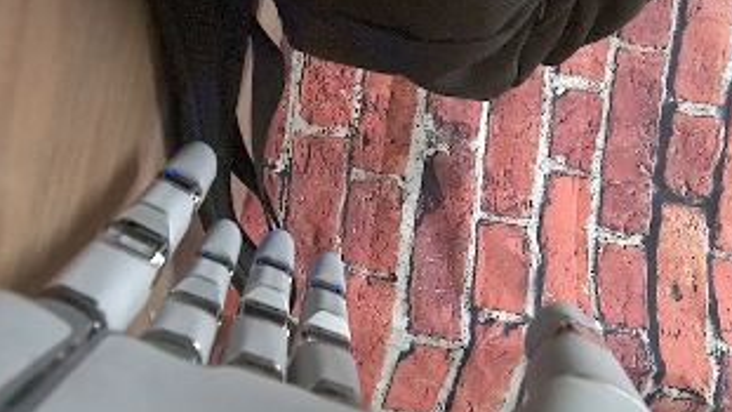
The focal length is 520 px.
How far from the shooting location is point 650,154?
60.8 centimetres

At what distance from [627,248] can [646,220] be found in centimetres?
3.8

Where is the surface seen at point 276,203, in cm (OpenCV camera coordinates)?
(-9.6, -0.1, 54.8)

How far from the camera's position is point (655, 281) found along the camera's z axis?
0.588 metres

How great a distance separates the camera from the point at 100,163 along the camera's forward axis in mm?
155

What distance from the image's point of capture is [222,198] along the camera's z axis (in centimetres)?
25.2

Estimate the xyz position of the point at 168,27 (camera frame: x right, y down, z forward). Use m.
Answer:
(-0.064, -0.053, 0.168)

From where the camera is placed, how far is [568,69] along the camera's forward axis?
23.67 inches

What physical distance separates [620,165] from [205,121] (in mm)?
518

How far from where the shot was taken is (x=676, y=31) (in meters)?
0.621

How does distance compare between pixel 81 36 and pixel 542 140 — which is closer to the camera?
pixel 81 36

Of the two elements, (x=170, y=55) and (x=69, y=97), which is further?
(x=170, y=55)

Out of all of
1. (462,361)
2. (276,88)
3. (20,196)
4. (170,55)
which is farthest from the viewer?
(462,361)

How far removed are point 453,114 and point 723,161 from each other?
1.035 ft

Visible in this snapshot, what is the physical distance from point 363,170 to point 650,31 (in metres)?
0.351

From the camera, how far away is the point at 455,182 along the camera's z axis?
1.820ft

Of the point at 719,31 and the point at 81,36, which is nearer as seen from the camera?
the point at 81,36

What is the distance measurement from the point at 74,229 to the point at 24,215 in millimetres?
29

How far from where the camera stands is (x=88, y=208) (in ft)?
0.505

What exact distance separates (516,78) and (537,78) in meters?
0.363

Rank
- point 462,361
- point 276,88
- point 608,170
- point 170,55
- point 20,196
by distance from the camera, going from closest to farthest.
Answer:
point 20,196
point 170,55
point 276,88
point 462,361
point 608,170

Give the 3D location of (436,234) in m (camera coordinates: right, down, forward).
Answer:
(0.071, 0.028, 0.546)

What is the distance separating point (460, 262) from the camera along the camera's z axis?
1.781 feet
